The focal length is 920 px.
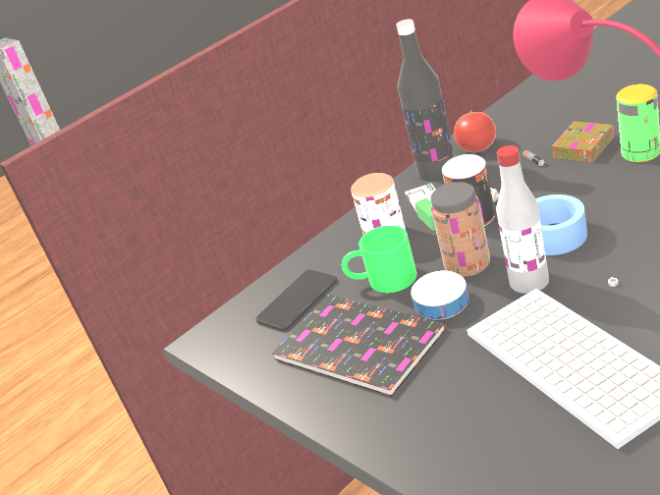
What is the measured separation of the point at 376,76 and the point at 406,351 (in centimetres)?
92.6

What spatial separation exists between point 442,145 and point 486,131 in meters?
0.101

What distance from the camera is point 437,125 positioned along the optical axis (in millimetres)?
1663

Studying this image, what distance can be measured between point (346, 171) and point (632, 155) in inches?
27.43

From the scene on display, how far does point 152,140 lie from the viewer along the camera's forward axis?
1723 mm

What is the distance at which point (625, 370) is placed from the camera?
46.32 inches

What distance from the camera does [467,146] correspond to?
5.711 ft

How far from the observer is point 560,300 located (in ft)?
4.428

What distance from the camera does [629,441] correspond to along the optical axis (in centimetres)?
110.1

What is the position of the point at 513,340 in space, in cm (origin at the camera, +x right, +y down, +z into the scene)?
(25.6, 13.0, 127.8)

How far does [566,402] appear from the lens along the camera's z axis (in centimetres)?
116.2

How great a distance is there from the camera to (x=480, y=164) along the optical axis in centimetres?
151.0

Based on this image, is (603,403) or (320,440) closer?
(603,403)

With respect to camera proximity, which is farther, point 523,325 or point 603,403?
point 523,325

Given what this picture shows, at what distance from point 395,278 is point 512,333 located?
0.235 m

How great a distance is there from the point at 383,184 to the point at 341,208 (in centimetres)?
57.5

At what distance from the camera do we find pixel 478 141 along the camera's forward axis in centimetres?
172.8

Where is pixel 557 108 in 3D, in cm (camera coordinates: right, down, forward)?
(45.5, -27.8, 183.4)

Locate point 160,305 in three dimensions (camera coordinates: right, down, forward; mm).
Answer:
(-338, 117, 1833)

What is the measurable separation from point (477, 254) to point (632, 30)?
1.307ft
